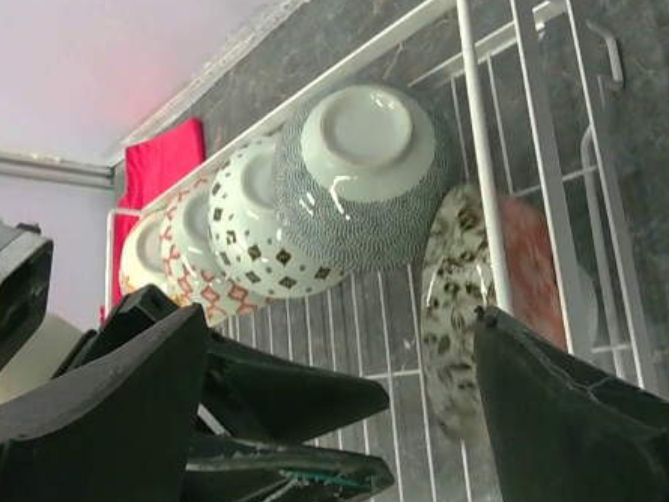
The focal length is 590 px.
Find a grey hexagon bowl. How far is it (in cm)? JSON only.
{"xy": [343, 233], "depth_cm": 30.5}
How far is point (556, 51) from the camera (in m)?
0.346
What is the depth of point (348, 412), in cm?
26.8
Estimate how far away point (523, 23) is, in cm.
24.3
